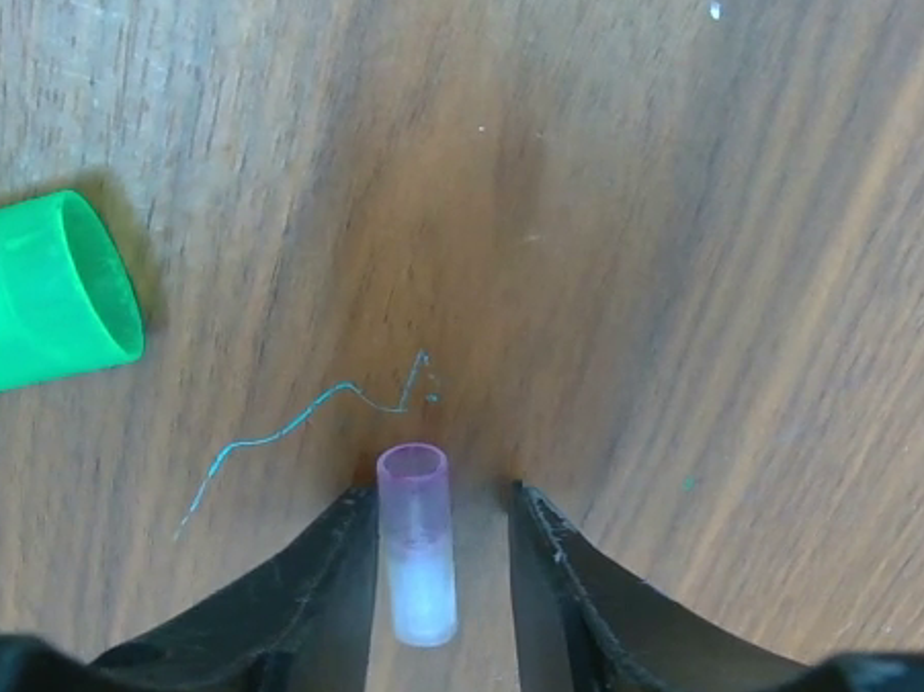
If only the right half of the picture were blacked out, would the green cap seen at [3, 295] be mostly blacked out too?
no

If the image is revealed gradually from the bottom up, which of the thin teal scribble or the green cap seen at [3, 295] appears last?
the green cap

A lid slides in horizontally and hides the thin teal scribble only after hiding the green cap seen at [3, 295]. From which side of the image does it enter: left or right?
left

